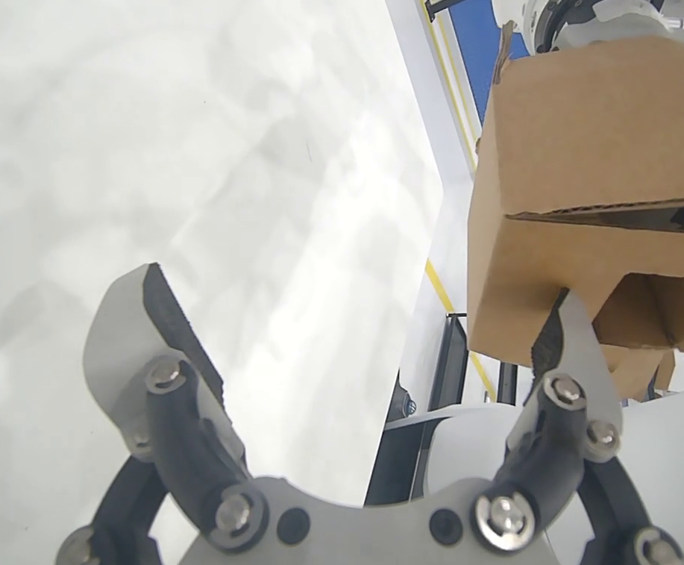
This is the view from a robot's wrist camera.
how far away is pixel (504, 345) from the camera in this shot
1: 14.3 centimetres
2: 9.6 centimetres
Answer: 1
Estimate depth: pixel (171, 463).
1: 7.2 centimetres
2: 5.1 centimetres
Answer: 1
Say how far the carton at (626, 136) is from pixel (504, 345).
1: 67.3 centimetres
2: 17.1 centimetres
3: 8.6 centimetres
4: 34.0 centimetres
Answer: 3
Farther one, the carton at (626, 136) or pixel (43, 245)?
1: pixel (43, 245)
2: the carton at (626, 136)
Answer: 1
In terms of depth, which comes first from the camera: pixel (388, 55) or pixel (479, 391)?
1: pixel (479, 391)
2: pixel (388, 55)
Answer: 2
